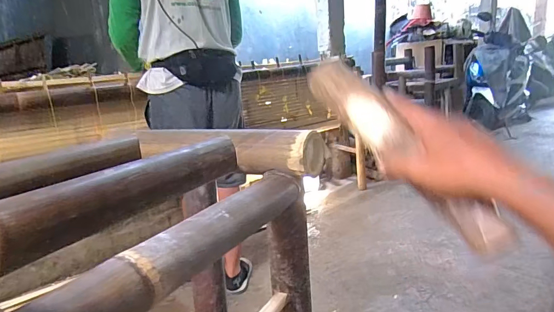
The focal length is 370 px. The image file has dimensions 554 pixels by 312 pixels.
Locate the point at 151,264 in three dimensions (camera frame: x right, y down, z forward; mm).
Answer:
(-109, 94, 324)

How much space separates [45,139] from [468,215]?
1500 mm

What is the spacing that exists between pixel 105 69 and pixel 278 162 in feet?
8.25

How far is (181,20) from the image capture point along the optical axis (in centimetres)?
128.2

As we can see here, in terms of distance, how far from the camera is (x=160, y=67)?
1336mm

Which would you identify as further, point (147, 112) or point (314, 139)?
point (147, 112)

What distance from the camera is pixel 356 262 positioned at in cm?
173.3

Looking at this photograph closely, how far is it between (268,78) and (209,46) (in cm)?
71.5

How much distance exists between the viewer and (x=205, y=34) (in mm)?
1320

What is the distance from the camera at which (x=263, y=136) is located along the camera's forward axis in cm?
56.6

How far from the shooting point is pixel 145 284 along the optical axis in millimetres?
312

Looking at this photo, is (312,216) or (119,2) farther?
(312,216)

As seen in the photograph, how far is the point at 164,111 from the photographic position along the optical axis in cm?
137.7

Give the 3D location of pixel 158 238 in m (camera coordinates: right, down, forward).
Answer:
(-0.113, 0.079, 0.357)

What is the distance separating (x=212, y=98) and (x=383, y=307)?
1006mm

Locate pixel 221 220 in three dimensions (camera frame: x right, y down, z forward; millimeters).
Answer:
(-62, 71, 412)

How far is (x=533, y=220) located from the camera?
283 mm

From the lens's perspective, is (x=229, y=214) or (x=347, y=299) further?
(x=347, y=299)

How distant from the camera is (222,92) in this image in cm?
137.8

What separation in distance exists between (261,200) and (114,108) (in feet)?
4.25

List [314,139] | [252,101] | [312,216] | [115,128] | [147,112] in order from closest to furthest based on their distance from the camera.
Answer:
[314,139] → [147,112] → [115,128] → [252,101] → [312,216]

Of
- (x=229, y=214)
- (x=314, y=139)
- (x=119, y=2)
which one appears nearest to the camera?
(x=229, y=214)

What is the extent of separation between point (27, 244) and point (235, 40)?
131.5cm
